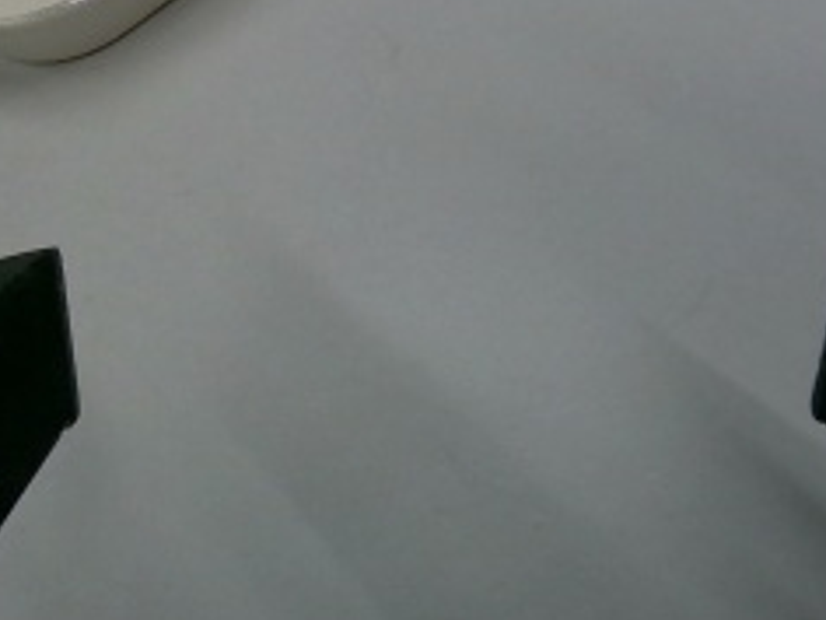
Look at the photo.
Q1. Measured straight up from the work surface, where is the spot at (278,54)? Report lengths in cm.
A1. 0.0

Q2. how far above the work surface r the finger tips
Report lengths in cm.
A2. 1.7

